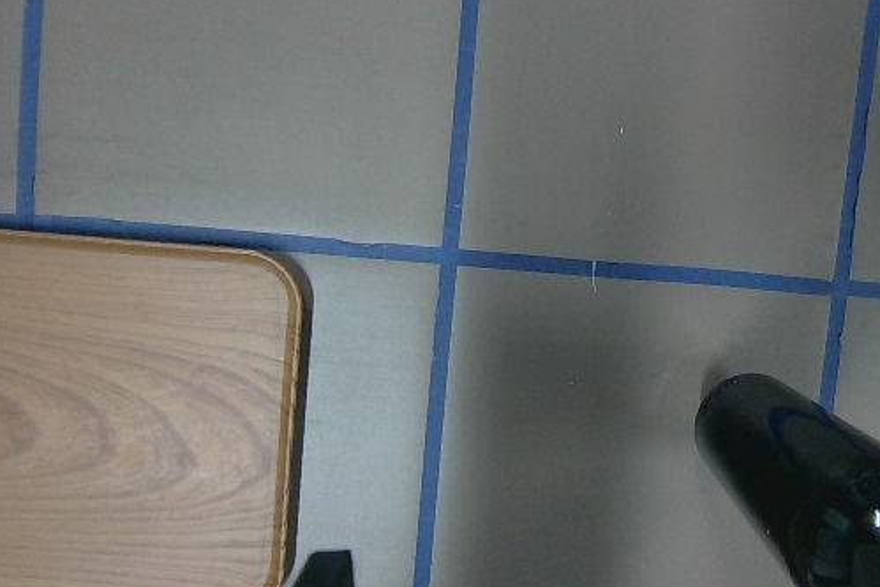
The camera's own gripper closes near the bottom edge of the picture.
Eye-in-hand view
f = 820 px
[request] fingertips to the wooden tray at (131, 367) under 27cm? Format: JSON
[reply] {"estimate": false}
